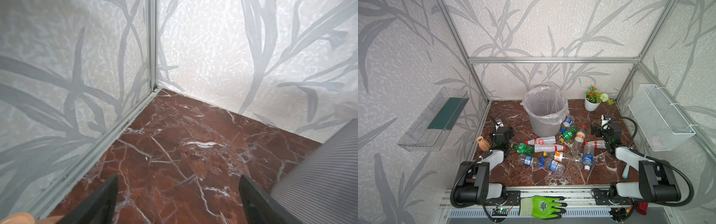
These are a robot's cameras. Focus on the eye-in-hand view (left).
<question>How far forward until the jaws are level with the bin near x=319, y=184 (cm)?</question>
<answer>5.2 centimetres.</answer>
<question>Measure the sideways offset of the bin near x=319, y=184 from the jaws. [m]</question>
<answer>0.203 metres right.</answer>
